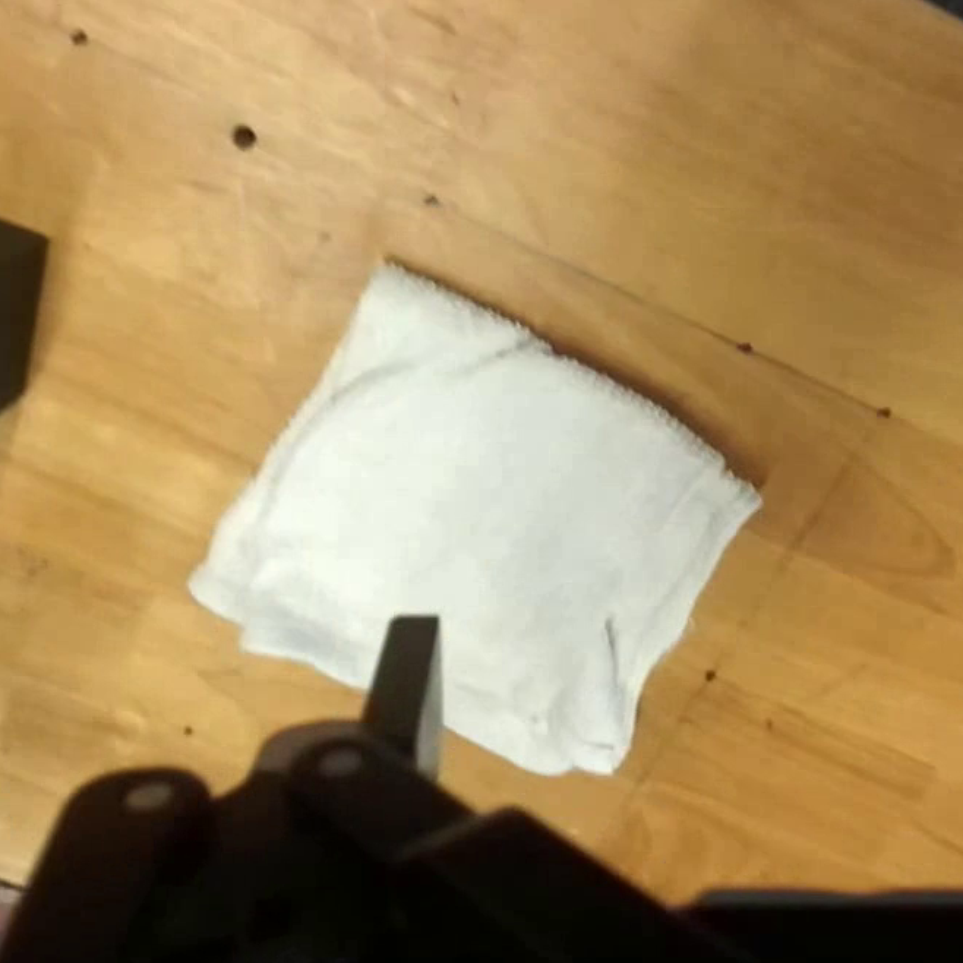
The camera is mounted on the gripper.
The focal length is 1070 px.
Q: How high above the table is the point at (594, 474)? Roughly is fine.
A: The point at (594, 474) is 2 cm above the table.
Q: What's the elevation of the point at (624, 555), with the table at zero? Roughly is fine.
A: Relative to the table, the height of the point at (624, 555) is 2 cm.
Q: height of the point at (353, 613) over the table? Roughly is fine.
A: Relative to the table, the height of the point at (353, 613) is 2 cm.
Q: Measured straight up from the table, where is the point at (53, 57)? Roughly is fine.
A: Relative to the table, the height of the point at (53, 57) is 0 cm.
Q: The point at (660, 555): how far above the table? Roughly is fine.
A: Relative to the table, the height of the point at (660, 555) is 2 cm.
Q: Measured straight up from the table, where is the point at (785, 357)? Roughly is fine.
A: Measured up from the table, the point at (785, 357) is at 0 cm.
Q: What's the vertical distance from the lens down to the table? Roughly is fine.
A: The camera is 44 cm above the table.
